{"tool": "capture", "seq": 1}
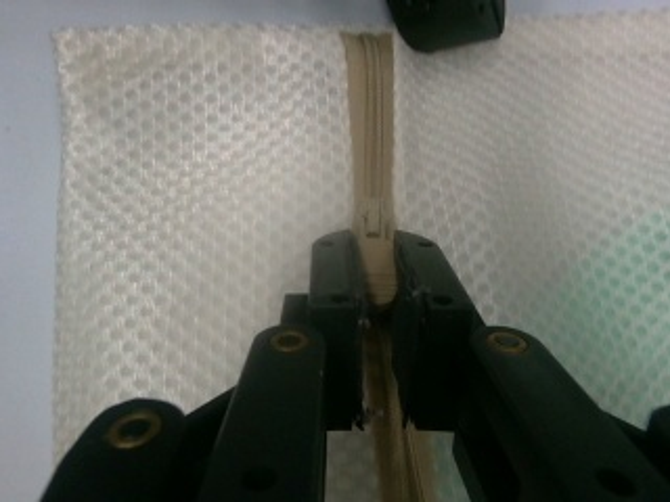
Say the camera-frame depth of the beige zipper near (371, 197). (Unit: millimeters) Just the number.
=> 108
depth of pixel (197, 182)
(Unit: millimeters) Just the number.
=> 121
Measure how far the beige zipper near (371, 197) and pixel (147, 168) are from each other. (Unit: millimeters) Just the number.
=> 61
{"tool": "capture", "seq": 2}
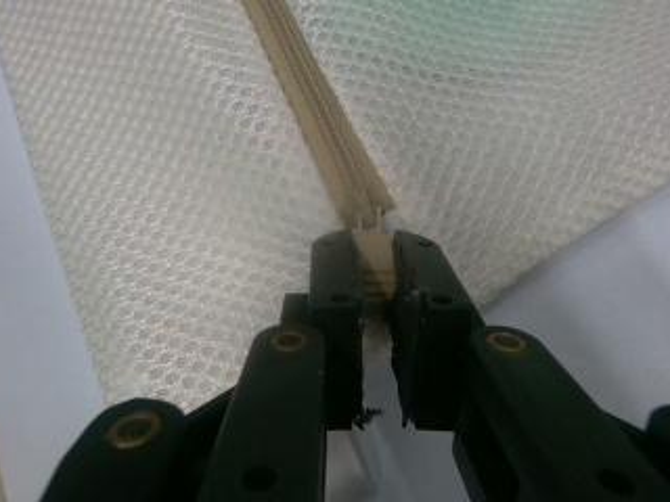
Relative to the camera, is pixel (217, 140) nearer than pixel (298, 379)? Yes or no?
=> No.
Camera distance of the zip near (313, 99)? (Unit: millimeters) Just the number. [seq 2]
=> 135
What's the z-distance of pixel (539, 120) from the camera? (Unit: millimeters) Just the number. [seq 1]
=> 132
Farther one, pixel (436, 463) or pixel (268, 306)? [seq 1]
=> pixel (268, 306)
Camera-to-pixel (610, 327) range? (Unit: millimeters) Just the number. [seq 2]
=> 123
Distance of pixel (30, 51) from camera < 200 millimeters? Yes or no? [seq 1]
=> Yes.
